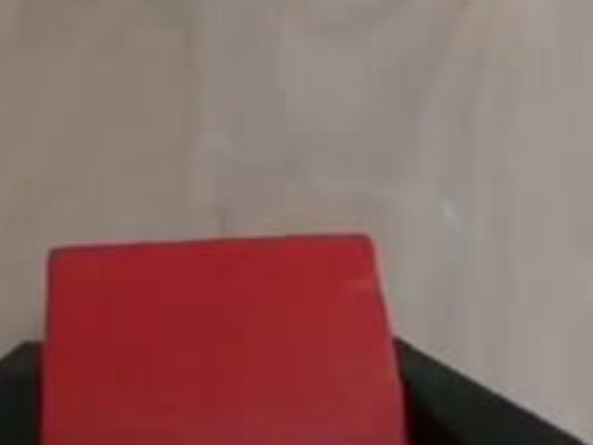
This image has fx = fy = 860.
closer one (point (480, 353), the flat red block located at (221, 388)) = The flat red block located at (221, 388)
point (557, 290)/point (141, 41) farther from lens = Point (141, 41)
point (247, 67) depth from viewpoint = 14.7 cm
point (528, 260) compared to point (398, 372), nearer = Point (398, 372)
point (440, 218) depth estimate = 13.3 cm
